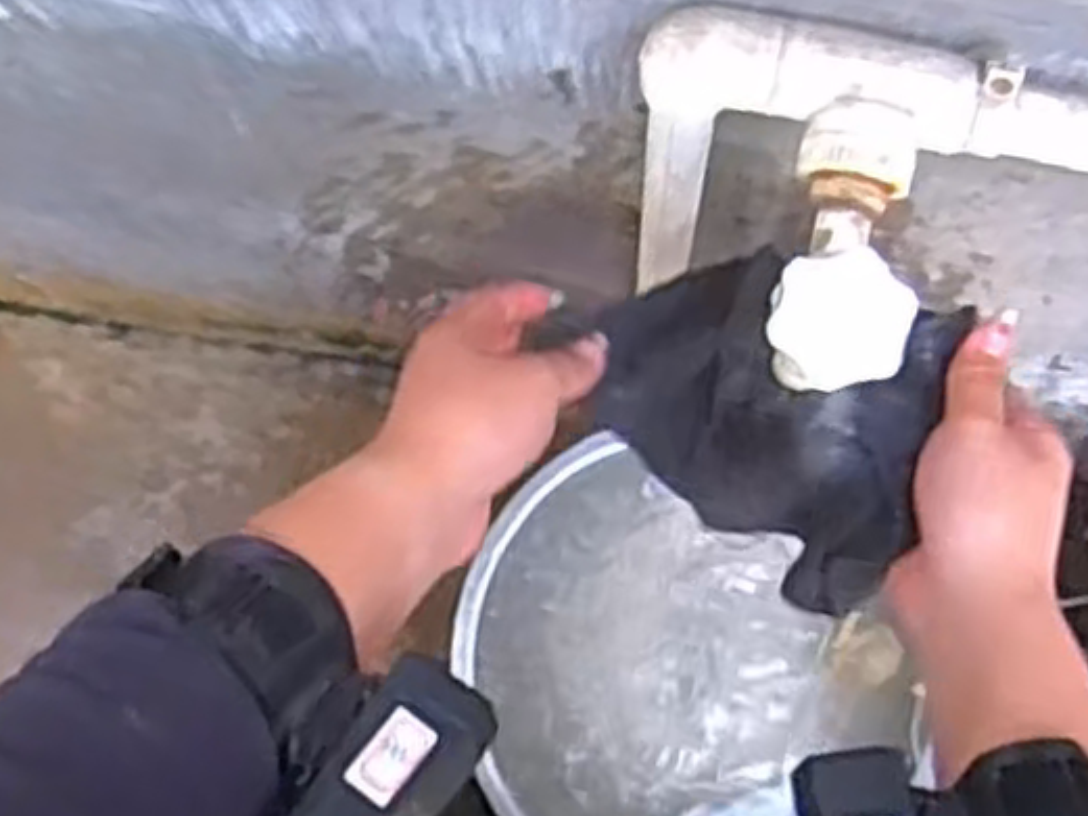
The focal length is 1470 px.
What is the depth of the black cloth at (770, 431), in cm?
62.2
